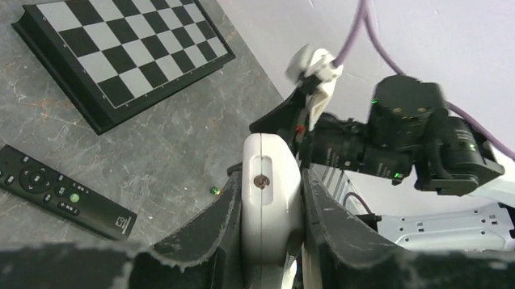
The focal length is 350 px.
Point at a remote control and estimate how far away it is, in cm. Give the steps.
Position in the image: (13, 172)
Edge pixels: (51, 212), (67, 177)
Size in the image = √((67 − 51)² + (212 − 177)²) = 38 px
True size ≈ 3.8 cm
Distance from the camera = focal length × true size / size in the image = 350 × 3.8 / 38 = 35.0 cm
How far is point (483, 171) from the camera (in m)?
0.36
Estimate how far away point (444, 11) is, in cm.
67.5
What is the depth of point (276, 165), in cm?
11.7
